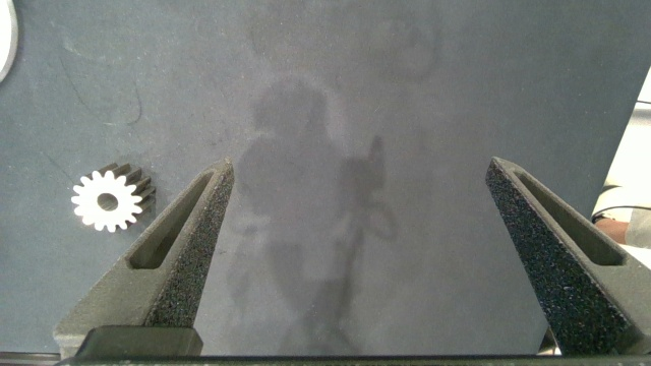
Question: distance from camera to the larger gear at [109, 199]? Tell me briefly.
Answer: 10.4 inches from the camera.

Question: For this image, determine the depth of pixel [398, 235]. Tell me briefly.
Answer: It's roughly 13.0 inches from the lens.

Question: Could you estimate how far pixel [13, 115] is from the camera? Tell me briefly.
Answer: 10.2 inches.

